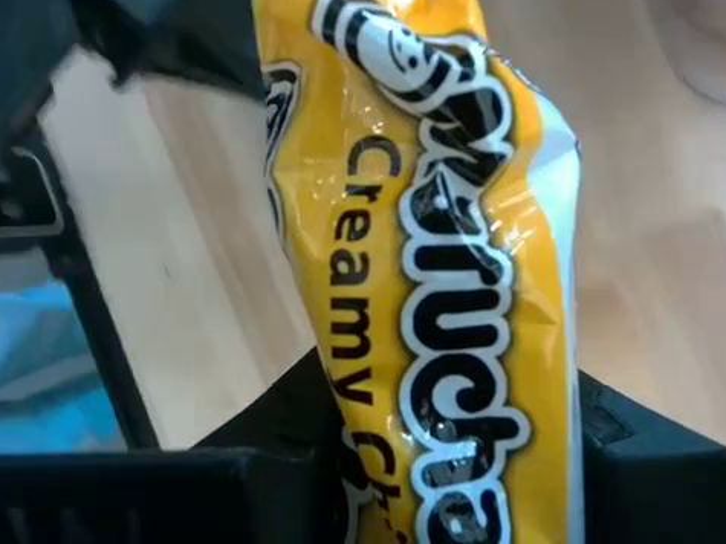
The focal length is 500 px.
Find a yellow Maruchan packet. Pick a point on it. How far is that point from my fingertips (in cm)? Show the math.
Where the fingertips would meet: pixel (431, 352), depth ≈ 10.9 cm
Yellow Maruchan packet: pixel (425, 155), depth ≈ 6.0 cm
Ahead = object depth − fingertip depth = 6.0 − 10.9 = -4.9 cm
Right of the fingertips ≈ -0.5 cm
Down from the fingertips ≈ -3.2 cm
Distance = √(ahead² + right² + down²) = √((-4.9)² + (-0.5)² + (-3.2)²) = 5.9 cm
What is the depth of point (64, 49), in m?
0.092
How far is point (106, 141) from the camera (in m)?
0.250
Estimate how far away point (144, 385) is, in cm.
25.5
